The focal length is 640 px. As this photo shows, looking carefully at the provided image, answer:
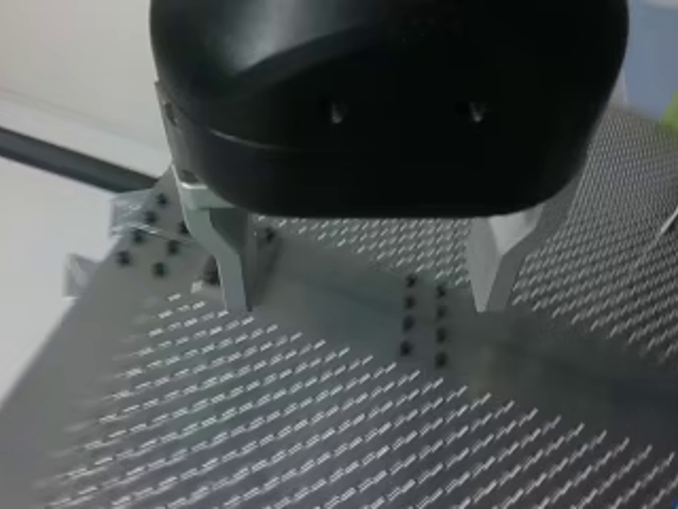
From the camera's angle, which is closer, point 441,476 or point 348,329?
point 441,476

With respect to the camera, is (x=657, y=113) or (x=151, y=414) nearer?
(x=151, y=414)

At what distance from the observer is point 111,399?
41.0 cm

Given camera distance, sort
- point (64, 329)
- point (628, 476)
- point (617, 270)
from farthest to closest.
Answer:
1. point (617, 270)
2. point (628, 476)
3. point (64, 329)

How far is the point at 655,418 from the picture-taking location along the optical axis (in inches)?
21.91

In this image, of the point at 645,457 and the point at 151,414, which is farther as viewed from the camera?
the point at 645,457

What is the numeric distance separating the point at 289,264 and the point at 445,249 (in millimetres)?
179

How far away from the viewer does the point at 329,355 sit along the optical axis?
499mm

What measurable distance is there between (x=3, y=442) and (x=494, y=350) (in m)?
0.385

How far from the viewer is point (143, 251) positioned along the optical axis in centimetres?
52.5

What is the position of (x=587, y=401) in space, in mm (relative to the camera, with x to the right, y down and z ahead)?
(209, 124, 548)

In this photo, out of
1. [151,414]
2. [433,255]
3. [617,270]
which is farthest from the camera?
[617,270]

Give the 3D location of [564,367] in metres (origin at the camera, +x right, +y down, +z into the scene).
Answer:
(0.198, 0.100, 0.572)

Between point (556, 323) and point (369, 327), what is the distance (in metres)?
0.200

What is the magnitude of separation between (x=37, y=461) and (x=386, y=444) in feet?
0.739

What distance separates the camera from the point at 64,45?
1.735 meters

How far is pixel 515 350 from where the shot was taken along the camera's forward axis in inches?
22.47

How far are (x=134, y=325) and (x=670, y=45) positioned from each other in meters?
1.232

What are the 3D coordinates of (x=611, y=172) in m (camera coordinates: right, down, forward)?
(0.384, -0.115, 0.933)

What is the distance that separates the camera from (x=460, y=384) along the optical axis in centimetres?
51.7

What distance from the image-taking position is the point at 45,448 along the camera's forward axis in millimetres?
371

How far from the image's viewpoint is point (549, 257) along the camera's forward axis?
709mm

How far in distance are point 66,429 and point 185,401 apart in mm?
75
